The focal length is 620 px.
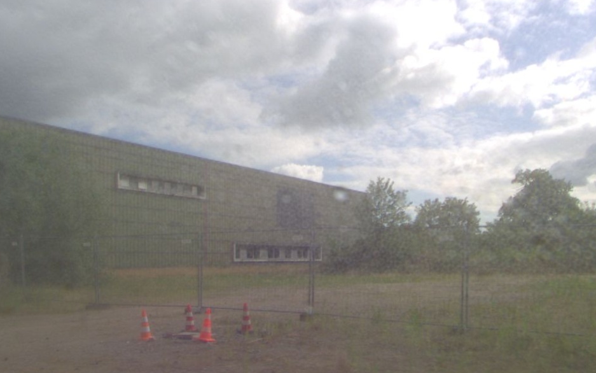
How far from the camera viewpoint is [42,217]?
28.8 m

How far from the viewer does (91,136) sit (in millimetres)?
47237

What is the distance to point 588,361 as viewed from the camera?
28.1 feet

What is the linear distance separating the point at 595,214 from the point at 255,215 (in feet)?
128

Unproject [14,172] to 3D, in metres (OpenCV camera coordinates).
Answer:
(-11.09, -0.52, 24.43)

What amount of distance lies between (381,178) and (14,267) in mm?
34590

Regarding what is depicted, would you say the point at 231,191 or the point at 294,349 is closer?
the point at 294,349

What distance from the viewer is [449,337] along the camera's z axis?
35.2 ft

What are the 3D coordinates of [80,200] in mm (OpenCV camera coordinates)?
(-9247, 579, 26512)

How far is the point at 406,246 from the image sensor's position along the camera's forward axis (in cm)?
5206

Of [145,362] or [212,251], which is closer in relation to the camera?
[145,362]

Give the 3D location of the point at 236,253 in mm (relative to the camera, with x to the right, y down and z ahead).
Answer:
(-6132, 6405, 61524)

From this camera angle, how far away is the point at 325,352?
370 inches

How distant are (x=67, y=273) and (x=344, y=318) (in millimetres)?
14587

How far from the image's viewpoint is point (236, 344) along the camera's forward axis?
390 inches

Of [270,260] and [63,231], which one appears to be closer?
[63,231]

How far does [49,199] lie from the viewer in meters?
25.7

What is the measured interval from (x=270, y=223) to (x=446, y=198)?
83.3 feet

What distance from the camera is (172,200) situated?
179ft

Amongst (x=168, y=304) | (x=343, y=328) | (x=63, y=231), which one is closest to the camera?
(x=343, y=328)

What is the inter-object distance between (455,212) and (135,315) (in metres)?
67.0

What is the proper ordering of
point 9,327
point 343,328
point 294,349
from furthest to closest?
point 9,327 > point 343,328 > point 294,349

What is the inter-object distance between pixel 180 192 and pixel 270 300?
37.3 metres
